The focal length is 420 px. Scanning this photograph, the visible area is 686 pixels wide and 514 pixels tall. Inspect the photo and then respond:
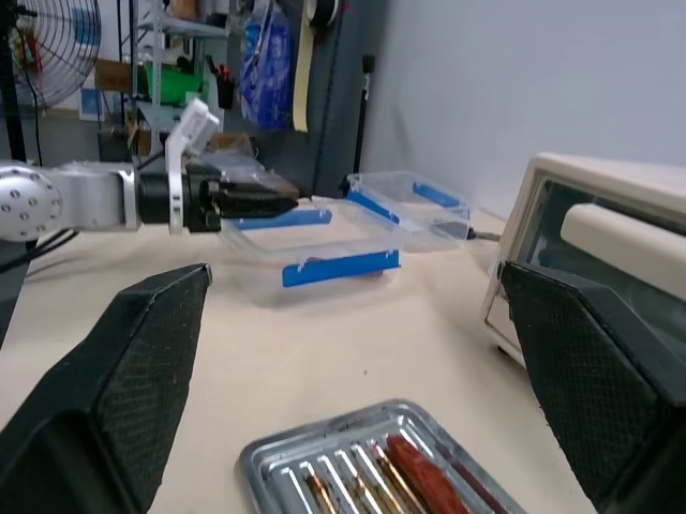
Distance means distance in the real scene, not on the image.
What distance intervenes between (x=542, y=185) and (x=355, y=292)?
22.6 cm

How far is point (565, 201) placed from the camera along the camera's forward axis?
13.36 inches

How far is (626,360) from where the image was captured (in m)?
0.061

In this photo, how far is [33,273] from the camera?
0.428 metres

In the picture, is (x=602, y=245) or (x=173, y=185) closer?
(x=602, y=245)

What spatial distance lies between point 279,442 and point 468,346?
0.742 feet

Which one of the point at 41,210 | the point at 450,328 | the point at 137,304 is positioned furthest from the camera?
the point at 450,328

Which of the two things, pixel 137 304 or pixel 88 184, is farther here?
pixel 88 184

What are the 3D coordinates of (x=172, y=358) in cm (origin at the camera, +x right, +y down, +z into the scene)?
(-3.0, 1.9, 7.7)

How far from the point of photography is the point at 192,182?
1.300 feet

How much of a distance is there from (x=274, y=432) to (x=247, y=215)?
0.216 meters

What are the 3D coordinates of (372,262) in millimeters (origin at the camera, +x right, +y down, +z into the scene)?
(36, 7, 442)

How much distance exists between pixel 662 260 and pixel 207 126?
0.374m

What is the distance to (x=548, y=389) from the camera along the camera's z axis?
0.079m

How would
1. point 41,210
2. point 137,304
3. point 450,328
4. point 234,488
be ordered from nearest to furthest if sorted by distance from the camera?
point 137,304, point 234,488, point 41,210, point 450,328

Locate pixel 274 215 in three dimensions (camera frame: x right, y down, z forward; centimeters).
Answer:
(-6.4, -4.1, 43.6)

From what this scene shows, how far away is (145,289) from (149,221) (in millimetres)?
351

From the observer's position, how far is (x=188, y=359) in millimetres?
85

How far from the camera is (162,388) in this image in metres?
0.072

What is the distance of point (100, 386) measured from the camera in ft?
0.186

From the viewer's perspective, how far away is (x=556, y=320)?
7.7 cm

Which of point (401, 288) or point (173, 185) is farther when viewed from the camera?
point (401, 288)

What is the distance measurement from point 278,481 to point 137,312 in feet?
0.681
